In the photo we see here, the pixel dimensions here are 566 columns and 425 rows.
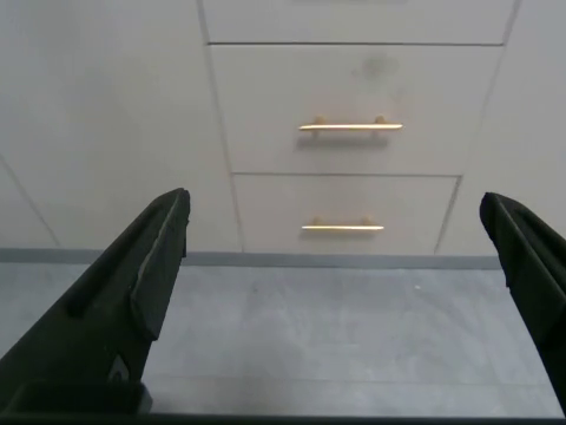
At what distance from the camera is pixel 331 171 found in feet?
2.387

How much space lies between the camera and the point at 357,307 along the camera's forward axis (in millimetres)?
834

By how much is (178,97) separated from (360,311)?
0.560m

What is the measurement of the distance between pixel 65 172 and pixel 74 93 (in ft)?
0.613

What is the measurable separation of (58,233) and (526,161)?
98.8 cm

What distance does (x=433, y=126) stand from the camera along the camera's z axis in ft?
2.123

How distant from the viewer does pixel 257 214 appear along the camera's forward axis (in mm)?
815

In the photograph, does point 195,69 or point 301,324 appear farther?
point 301,324

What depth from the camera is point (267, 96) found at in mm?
622

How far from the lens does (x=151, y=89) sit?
618 mm

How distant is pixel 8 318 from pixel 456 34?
40.23 inches

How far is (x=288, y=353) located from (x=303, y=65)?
1.761ft

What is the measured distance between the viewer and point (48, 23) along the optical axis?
555mm

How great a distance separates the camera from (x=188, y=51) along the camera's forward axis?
571 millimetres

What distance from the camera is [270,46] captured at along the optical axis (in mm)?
565

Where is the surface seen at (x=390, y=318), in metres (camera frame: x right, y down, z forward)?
(0.234, 0.229, 0.815)

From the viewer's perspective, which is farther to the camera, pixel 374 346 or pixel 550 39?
pixel 374 346

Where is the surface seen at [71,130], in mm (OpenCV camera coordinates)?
(-362, -141, 683)

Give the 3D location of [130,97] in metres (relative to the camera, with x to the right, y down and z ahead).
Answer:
(-0.243, -0.184, 0.630)

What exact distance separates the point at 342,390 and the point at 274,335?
0.564ft

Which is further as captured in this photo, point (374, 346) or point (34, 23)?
point (374, 346)
